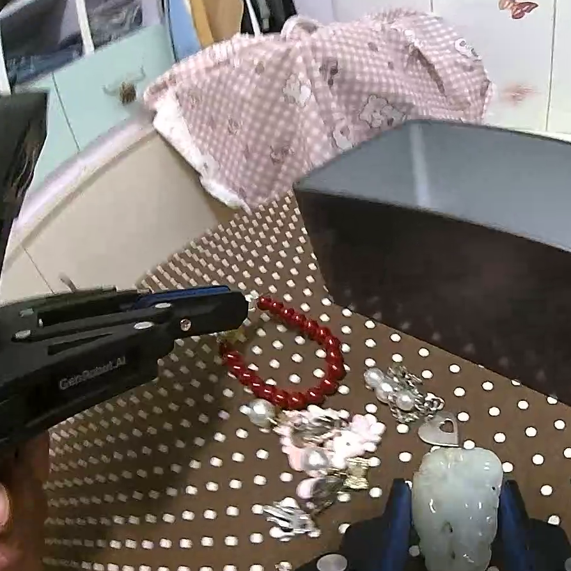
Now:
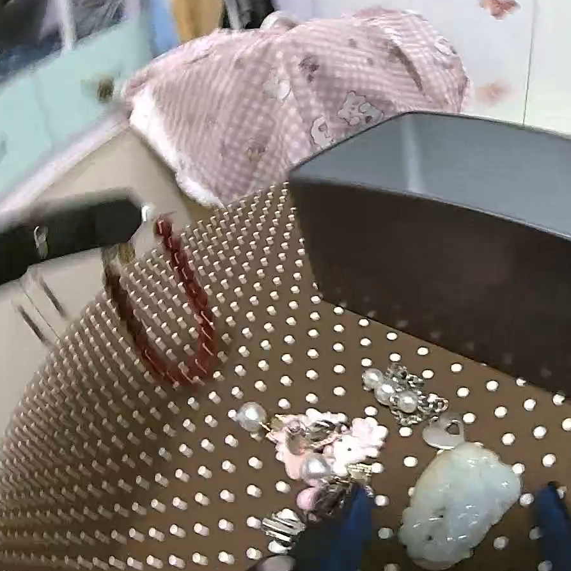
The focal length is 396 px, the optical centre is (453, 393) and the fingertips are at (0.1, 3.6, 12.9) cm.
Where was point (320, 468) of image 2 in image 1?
[320, 460]
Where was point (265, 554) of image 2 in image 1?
[267, 539]
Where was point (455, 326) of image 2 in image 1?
[454, 329]
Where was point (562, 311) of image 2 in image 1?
[554, 317]
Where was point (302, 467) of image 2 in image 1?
[304, 459]
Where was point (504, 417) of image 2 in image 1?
[498, 417]
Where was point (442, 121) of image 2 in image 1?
[451, 130]
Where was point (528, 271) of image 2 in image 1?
[522, 279]
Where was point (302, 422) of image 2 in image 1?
[305, 418]
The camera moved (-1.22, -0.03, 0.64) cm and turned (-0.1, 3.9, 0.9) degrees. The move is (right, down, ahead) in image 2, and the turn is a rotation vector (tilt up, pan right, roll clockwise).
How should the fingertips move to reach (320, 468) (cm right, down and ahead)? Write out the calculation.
Match in image 1: (320, 460)
Lens distortion: small
Without the rotation = (320, 460) rotated by (0.1, -3.9, -0.9) degrees = (290, 463)
Disparity in x = 290 - 320 = -30 px
Pixels from centre = 290 - 453 = -163 px
Depth = (focal length * move right - pixels from centre * move ahead) / disparity = (396 * (-1.22) - (-163) * 0.64) / (-30) = (-483.12 - (-104.32)) / (-30) = -378.8 / (-30) = 12.6 cm
Right of the camera: about -4.4 cm
Down from the camera: about 2.5 cm
Offset = (right, down, depth) - fingertips = (-4.4, 2.5, 12.6) - (0.1, 3.6, 12.9) = (-4.5, -1.1, -0.3) cm
Between the fingers? maybe
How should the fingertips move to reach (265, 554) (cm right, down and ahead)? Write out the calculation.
Match in image 1: (267, 539)
Lens distortion: significant, but it mostly cancels in the depth
Without the rotation = (267, 539) rotated by (0.1, -3.9, -0.9) degrees = (236, 547)
Disparity in x = 236 - 265 = -29 px
Pixels from centre = 236 - 453 = -217 px
Depth = (focal length * move right - pixels from centre * move ahead) / disparity = (396 * (-1.22) - (-217) * 0.64) / (-29) = (-483.12 - (-138.88)) / (-29) = -344.24 / (-29) = 11.9 cm
Right of the camera: about -6.6 cm
Down from the camera: about 5.6 cm
Offset = (right, down, depth) - fingertips = (-6.6, 5.6, 11.9) - (0.1, 3.6, 12.9) = (-6.7, 2.0, -1.0) cm
Between the fingers? no
